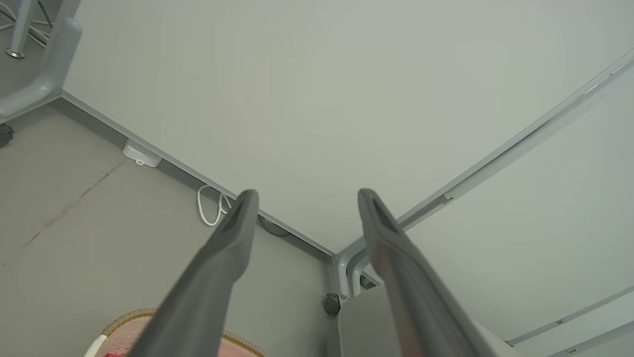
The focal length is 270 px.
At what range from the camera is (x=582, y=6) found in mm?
547

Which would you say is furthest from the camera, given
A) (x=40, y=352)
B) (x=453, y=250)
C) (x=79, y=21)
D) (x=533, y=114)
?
(x=453, y=250)

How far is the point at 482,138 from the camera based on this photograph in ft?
2.40

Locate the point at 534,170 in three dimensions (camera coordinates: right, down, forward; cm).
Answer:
(66.2, -2.4, 79.3)

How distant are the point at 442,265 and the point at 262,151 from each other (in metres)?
0.83

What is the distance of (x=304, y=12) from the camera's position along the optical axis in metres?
0.55

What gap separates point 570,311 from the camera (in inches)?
50.01

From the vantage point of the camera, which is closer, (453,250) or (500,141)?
(500,141)

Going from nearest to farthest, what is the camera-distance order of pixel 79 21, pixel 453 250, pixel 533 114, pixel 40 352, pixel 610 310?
pixel 40 352 → pixel 79 21 → pixel 533 114 → pixel 453 250 → pixel 610 310

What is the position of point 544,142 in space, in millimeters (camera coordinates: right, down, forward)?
(644, -103, 738)

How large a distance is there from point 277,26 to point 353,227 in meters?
0.64

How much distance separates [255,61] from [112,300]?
1.846 ft

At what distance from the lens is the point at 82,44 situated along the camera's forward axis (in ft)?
1.82

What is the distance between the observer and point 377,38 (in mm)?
581

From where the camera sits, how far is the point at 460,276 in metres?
1.09

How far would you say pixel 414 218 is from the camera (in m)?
0.90

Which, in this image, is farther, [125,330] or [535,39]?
[535,39]

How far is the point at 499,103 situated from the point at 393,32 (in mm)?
343

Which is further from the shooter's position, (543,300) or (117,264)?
(543,300)

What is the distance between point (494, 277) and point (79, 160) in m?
1.47

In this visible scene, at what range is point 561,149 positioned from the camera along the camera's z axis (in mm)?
749

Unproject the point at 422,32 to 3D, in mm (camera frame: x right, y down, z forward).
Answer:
(232, -320, 577)

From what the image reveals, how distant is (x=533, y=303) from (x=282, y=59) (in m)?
1.52
